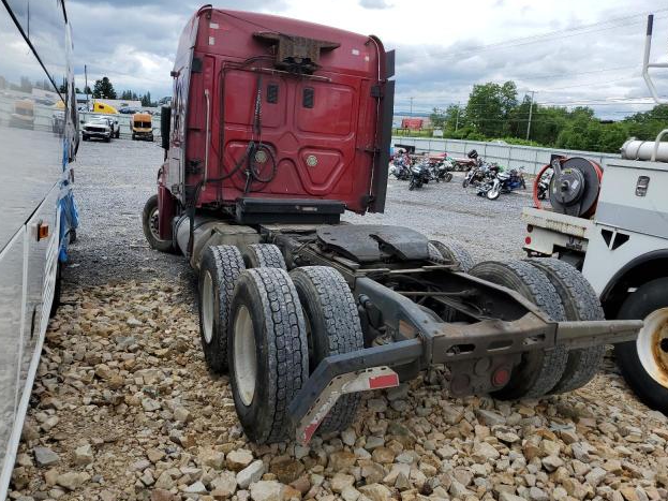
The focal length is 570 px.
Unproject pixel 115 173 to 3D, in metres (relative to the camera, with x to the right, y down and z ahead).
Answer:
(-7.38, -2.61, 19.17)

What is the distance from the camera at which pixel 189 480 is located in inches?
117

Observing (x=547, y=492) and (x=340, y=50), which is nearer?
(x=547, y=492)

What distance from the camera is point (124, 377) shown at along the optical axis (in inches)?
164

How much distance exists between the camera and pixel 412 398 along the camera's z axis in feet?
13.0

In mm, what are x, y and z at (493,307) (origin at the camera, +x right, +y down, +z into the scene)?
(1042, 370, 3716)

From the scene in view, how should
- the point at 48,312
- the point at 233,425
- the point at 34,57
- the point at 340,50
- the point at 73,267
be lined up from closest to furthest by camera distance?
the point at 34,57, the point at 233,425, the point at 48,312, the point at 340,50, the point at 73,267

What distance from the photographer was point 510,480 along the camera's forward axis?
3132 millimetres

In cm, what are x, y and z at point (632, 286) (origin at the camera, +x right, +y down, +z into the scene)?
(248, 30, 474)

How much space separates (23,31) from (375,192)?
13.9ft

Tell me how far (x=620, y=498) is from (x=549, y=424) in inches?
30.6

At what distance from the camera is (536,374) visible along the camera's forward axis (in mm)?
3619

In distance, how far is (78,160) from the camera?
22.1 m

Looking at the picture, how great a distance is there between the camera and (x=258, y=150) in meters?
5.74

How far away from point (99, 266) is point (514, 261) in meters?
5.30

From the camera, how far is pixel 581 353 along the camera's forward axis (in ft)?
12.2

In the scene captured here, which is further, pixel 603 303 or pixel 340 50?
pixel 340 50

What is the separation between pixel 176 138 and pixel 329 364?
14.2ft

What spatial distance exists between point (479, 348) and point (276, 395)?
1.11 metres

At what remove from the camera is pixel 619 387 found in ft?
14.7

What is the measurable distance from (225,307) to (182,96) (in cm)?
264

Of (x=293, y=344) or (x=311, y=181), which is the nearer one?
(x=293, y=344)

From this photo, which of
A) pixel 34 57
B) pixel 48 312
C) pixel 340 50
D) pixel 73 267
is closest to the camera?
pixel 34 57
